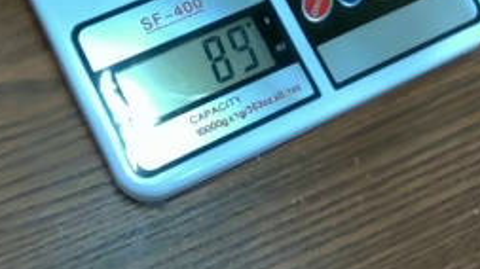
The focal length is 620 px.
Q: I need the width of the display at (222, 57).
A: ~2.0 centimeters.
